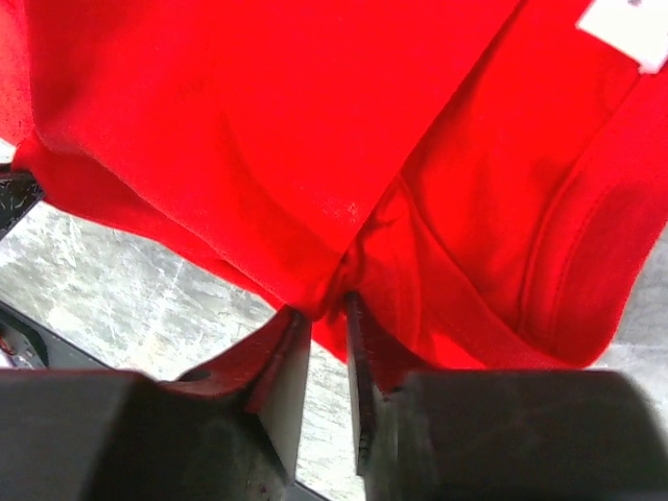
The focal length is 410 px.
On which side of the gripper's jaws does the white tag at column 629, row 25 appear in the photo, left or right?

right

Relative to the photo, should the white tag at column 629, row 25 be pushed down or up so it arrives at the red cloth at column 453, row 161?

down

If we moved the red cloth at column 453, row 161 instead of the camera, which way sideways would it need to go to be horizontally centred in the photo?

left

